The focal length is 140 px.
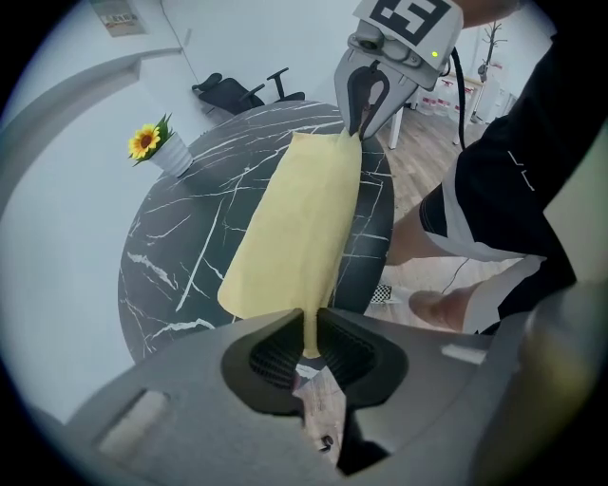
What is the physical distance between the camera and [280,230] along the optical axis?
0.154 m

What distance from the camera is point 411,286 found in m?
0.678

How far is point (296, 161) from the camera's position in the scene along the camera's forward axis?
0.192m

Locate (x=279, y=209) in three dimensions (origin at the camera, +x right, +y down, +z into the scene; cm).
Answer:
(-3.1, -3.5, 16.3)

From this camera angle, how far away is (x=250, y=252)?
15.2cm

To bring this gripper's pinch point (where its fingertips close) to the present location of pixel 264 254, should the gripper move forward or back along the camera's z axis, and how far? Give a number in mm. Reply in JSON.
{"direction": "forward", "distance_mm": 39}

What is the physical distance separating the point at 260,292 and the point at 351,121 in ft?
0.779

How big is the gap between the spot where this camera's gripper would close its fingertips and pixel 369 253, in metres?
0.065

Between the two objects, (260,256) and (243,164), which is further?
(243,164)

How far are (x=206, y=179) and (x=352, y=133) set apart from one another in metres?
0.281

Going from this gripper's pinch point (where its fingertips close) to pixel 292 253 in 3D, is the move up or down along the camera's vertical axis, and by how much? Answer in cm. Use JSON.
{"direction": "up", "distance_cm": 3.9}

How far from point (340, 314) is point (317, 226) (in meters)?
0.087

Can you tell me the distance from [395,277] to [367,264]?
0.780 metres

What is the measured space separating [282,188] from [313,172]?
0.046 meters

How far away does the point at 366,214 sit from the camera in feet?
0.456

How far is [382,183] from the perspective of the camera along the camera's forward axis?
14.8 centimetres

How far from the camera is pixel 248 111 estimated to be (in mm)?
390

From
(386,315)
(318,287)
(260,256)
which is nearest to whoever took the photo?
(318,287)

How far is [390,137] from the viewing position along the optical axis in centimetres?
100.6

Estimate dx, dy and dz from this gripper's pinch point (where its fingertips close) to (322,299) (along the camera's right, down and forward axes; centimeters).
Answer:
(0.7, 0.0, 1.2)

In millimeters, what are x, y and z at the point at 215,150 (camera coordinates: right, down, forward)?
(-238, -234, 302)

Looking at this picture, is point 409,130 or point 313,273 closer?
point 313,273

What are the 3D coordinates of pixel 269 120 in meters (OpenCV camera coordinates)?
(-0.094, -0.304, 0.295)

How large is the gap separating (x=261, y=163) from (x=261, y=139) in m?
0.095

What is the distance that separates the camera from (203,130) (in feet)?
3.219

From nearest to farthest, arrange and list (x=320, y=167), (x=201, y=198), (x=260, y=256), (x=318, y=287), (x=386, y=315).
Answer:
1. (x=318, y=287)
2. (x=260, y=256)
3. (x=320, y=167)
4. (x=201, y=198)
5. (x=386, y=315)
